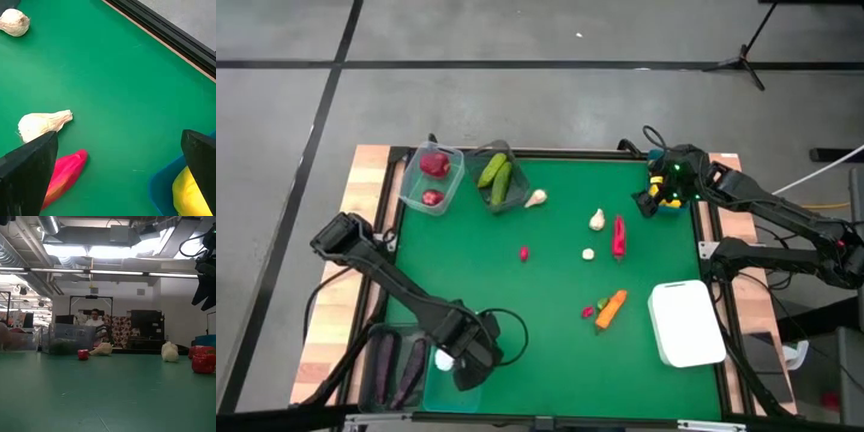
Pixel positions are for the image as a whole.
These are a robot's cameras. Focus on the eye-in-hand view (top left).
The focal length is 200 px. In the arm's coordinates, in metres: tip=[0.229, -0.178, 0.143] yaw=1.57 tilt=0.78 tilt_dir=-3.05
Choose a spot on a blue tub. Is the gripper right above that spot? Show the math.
Blue tub: at (162, 183)
Going straight down, the gripper lands at: (118, 169)
Gap right in the image ~ 0.051 m
Gap up in the image ~ -0.016 m
Image right, in the arm's axes = (cos(yaw), sin(yaw)) = (cos(1.57), sin(1.57)) = (0.001, 1.000)
Image up, in the arm's axes = (-sin(yaw), cos(yaw)) = (-1.000, 0.001)
Move = gap right * image right + gap up * image up = 0.051 * (0.001, 1.000) + (-0.016) * (-1.000, 0.001) = (0.016, 0.051) m
Goal = tip + move = (0.229, -0.178) + (0.016, 0.051) = (0.245, -0.127) m
Length of the move = sqrt(0.016**2 + 0.051**2) = 0.053 m
Lined up (within 0.02 m)? 0.053 >= 0.02, so no
